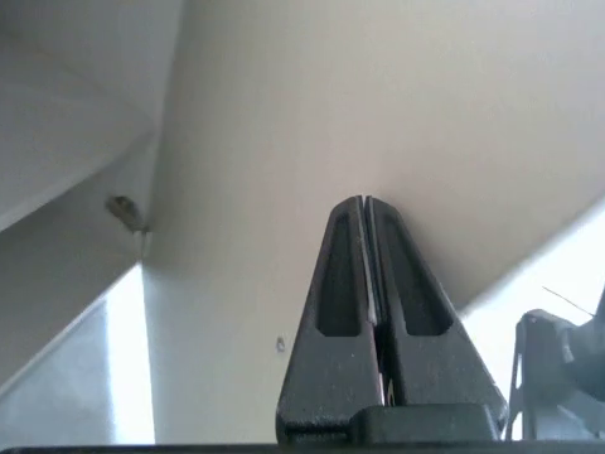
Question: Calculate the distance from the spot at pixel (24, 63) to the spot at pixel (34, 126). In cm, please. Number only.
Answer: 9.3

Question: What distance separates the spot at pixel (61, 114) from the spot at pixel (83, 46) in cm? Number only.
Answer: 7.7

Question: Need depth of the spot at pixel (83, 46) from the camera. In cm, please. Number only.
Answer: 44.2

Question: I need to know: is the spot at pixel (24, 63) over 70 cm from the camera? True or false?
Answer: False.

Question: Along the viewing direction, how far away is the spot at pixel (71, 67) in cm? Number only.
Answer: 46.5

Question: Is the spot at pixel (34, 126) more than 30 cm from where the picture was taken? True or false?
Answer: True.

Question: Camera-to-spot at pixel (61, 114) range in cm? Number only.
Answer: 42.8

